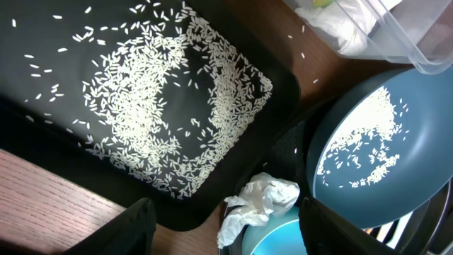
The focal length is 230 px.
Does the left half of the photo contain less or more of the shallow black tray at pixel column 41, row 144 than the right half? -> more
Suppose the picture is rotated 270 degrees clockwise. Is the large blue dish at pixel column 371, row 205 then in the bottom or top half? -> top
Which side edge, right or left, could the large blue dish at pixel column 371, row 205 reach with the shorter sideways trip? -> right
